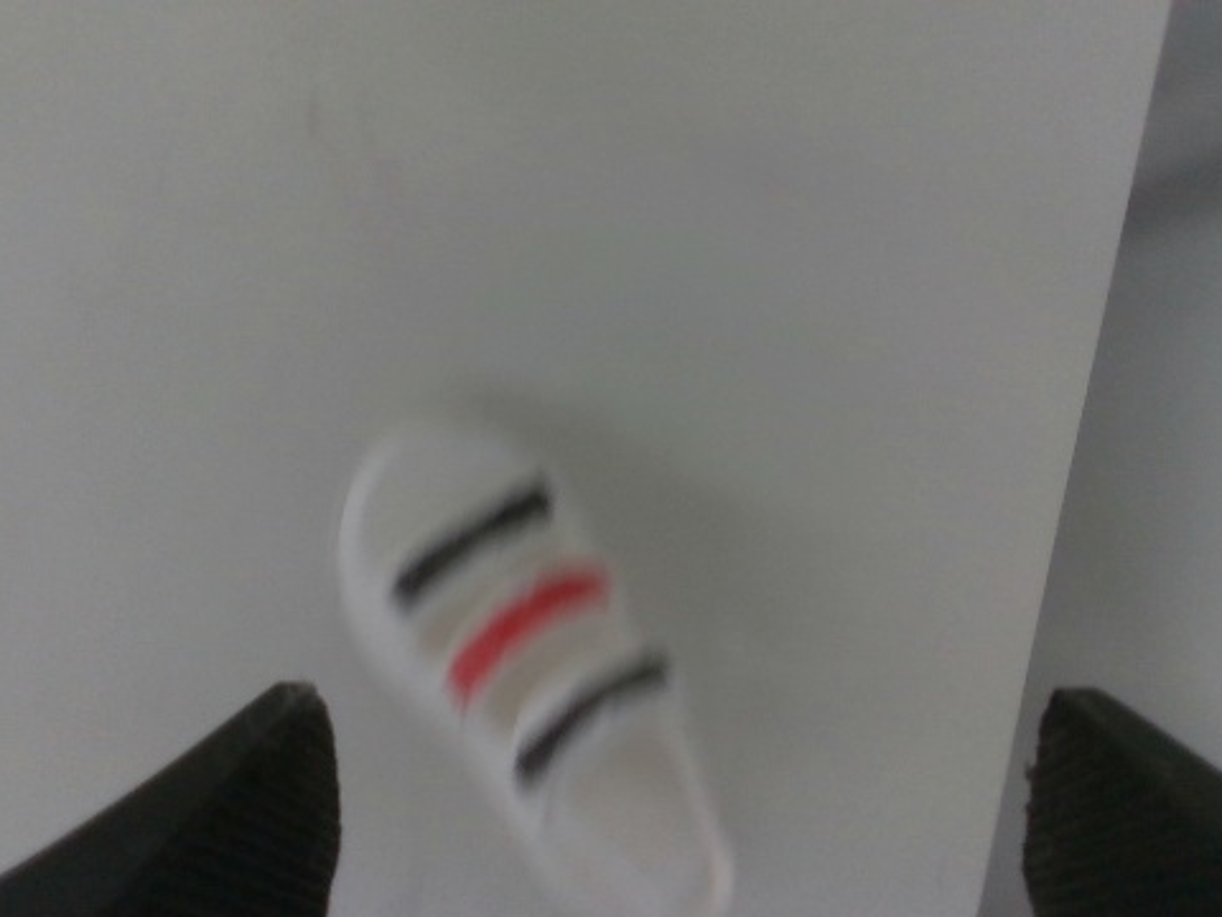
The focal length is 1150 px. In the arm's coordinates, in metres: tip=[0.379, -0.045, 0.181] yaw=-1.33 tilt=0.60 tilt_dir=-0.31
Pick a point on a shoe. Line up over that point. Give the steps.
Shoe: at (525, 655)
Where the gripper would land: (446, 704)
Offset right in the image ~ 0.014 m
Offset up in the image ~ 0.010 m
Image right, in the arm's axes = (cos(yaw), sin(yaw)) = (cos(-1.33), sin(-1.33)) = (0.238, -0.971)
Image up, in the arm's axes = (-sin(yaw), cos(yaw)) = (0.971, 0.238)
Move = offset right * image right + offset up * image up = 0.014 * (0.238, -0.971) + 0.010 * (0.971, 0.238) = (0.013, -0.011) m
Goal = tip + move = (0.379, -0.045) + (0.013, -0.011) = (0.392, -0.056) m
Distance to move = sqrt(0.013**2 + (-0.011)**2) = 0.017 m
Lined up already (within 0.02 m)? 0.017 < 0.02, so yes
